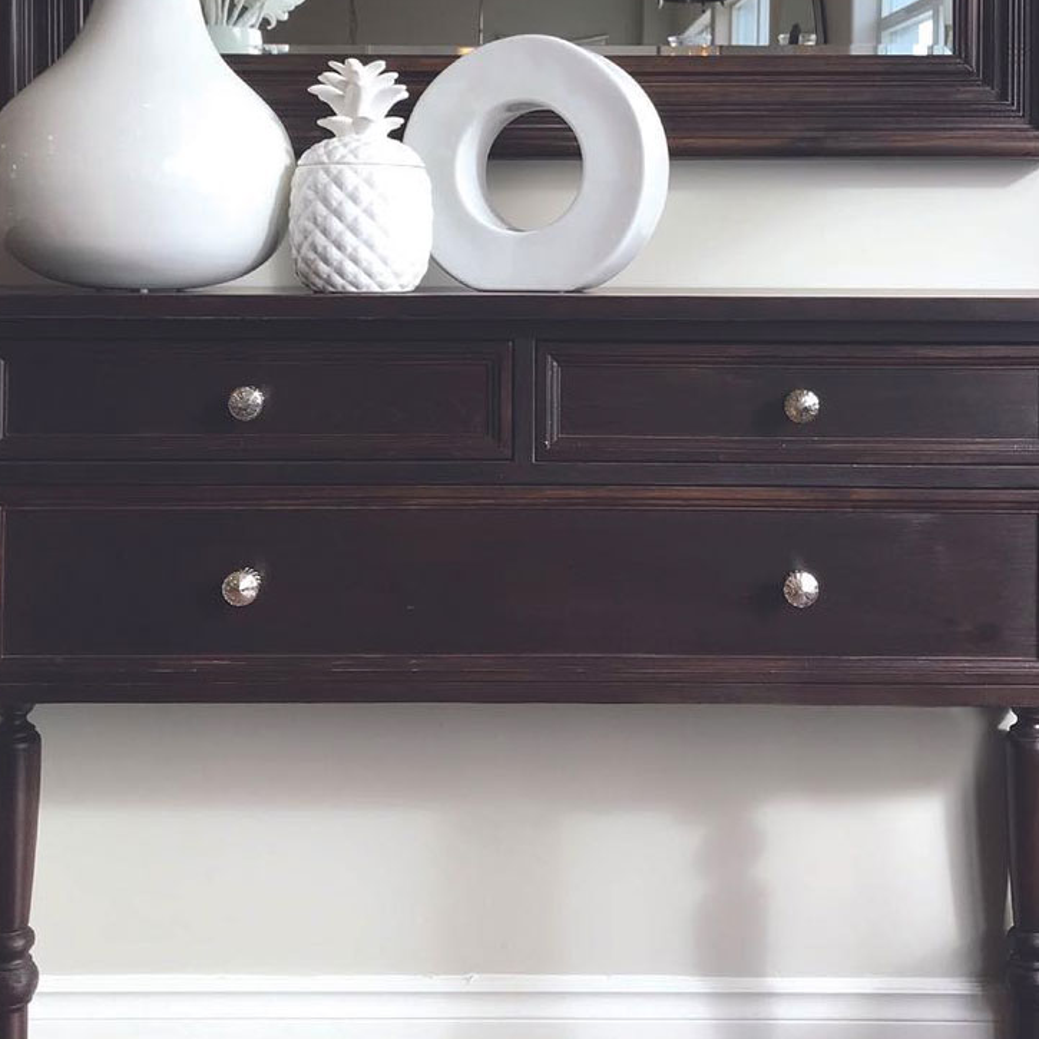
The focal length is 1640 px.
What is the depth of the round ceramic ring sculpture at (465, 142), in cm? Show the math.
Edge pixels: (403, 140), (667, 142)
True span: about 26.3 cm
Span in the image = sqrt((667 - 403)^2 + (142 - 140)^2) = 264 px
Distance from the camera = focal length * true span / span in the image = 1640 * 26.3 / 264 = 163.4 cm
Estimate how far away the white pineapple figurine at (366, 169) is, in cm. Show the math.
Edge pixels: (355, 58), (355, 293)
True span: about 22.2 cm
Span in the image = 293 - 58 = 235 px
Distance from the camera = focal length * true span / span in the image = 1640 * 22.2 / 235 = 154.9 cm
